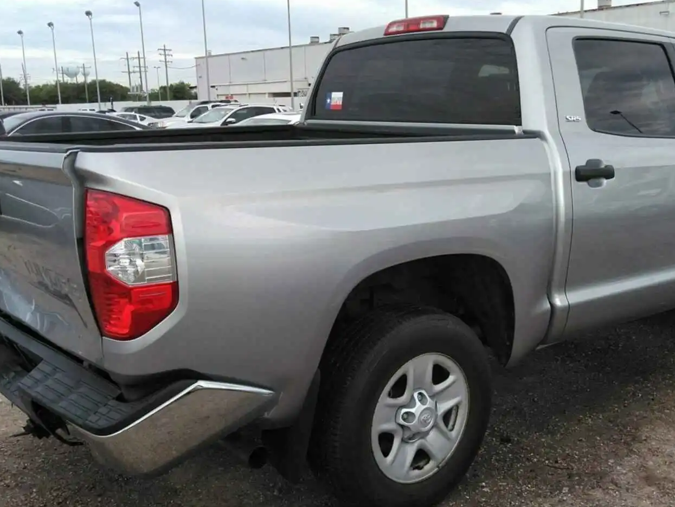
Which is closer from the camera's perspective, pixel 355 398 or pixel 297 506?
pixel 355 398

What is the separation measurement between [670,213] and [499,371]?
1.44 meters

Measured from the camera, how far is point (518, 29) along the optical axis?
338 cm

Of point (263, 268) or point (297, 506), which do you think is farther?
point (297, 506)

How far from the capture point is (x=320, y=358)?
2.59 metres

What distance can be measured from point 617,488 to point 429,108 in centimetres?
196

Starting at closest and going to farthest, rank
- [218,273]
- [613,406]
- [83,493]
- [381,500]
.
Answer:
[218,273], [381,500], [83,493], [613,406]

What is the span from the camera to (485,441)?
142 inches

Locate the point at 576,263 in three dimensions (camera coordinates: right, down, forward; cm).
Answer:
(105, 4, 327)

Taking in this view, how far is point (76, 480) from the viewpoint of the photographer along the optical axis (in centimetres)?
342

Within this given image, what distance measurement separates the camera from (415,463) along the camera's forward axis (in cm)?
293

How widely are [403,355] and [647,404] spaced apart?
1985 millimetres

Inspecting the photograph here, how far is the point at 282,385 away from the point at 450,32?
2.04 meters

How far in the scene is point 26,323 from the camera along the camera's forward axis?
2.77 metres

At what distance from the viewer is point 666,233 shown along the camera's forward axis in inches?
143

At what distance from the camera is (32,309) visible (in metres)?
2.72

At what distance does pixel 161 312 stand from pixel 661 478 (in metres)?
2.29

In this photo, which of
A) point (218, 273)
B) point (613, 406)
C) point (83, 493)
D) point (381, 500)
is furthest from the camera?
point (613, 406)

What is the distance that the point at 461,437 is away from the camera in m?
2.97

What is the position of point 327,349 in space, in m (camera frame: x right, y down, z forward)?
(-0.03, 0.34, 2.71)

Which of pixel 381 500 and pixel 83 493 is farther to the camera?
pixel 83 493

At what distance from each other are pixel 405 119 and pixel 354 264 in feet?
5.02

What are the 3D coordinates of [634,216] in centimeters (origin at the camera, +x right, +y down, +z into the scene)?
(138, -17, 345)
